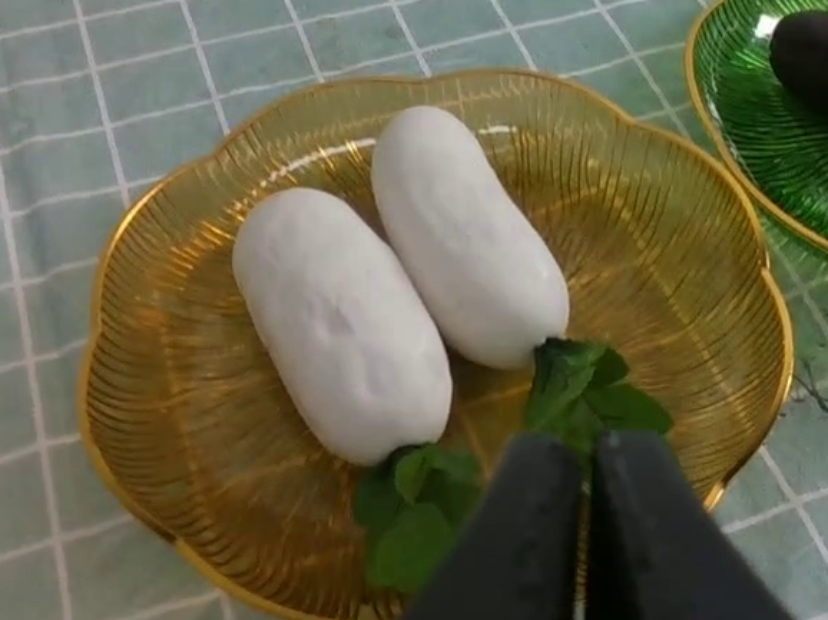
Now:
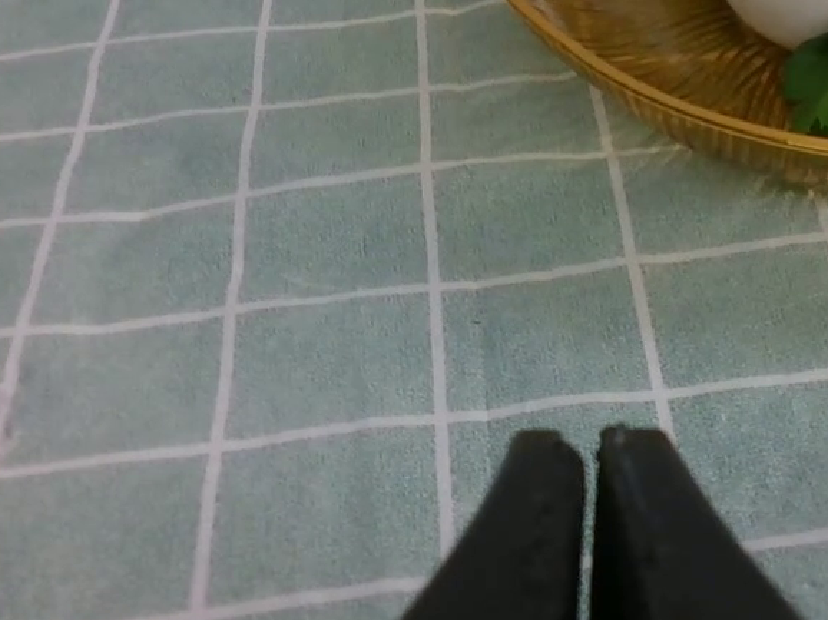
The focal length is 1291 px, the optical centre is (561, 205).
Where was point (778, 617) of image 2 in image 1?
on the gripper
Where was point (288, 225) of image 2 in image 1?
out of view
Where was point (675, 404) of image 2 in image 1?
out of view
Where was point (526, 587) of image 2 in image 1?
on the gripper
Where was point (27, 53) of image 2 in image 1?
out of view
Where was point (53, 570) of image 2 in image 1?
out of view
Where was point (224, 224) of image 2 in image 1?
out of view
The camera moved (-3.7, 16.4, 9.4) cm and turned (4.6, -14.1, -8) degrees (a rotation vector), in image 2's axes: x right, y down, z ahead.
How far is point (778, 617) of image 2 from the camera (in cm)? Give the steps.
Same point in image 1: it moves with the camera, so can't triangulate
Depth ~ 8.4 cm
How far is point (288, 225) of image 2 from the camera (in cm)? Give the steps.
Same point in image 1: out of view, so can't triangulate
Depth ~ 32.4 cm
